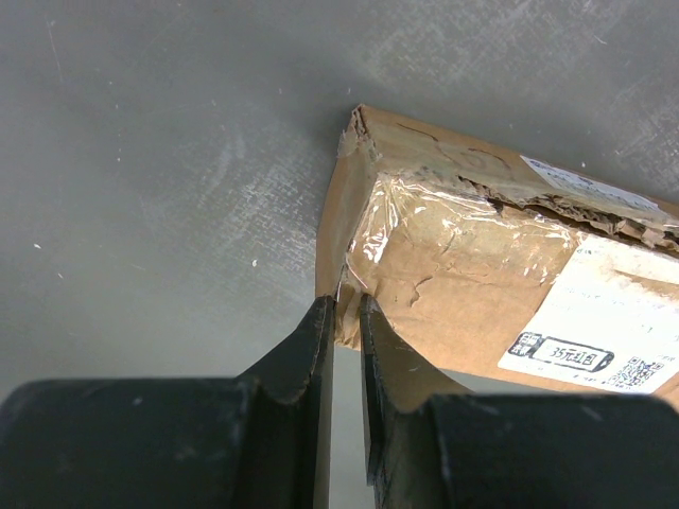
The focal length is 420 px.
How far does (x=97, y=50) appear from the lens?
0.526 feet

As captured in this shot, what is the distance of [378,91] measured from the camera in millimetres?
175

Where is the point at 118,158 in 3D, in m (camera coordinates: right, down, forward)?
(-0.101, -0.043, 0.183)

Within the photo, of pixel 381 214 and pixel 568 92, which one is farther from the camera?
pixel 568 92

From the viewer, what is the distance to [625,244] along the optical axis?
0.132 m

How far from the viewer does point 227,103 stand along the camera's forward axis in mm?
174

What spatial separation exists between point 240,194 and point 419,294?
10.5 centimetres

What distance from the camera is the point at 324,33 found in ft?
0.532

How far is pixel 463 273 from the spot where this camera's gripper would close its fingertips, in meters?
0.043

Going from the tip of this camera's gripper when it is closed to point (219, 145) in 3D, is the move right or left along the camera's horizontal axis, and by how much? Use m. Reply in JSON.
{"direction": "left", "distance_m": 0.057}

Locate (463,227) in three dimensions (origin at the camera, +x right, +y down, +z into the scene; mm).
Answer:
(35, -8, 123)

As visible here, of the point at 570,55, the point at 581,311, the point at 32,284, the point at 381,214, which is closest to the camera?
the point at 381,214

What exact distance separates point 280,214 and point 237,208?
21 mm

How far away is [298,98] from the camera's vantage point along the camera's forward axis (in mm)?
175

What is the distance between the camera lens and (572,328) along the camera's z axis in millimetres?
151

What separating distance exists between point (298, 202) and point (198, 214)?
49mm

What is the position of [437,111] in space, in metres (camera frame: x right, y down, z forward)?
(0.041, -0.063, 0.182)

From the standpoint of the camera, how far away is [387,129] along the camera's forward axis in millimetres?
156

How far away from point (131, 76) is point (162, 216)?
6.4cm

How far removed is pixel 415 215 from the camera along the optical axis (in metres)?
0.120

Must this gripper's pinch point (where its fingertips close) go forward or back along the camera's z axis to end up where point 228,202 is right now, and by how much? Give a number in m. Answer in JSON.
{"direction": "forward", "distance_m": 0.049}

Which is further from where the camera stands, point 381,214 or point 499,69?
point 499,69

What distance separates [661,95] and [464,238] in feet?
0.452

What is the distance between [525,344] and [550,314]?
0.050 feet

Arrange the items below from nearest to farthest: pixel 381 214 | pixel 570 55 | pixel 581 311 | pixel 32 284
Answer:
1. pixel 381 214
2. pixel 581 311
3. pixel 570 55
4. pixel 32 284

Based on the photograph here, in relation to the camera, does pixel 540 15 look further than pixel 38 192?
No

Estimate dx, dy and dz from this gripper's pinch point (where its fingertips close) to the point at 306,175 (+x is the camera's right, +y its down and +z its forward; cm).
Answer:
(-1.9, -5.6, 4.4)
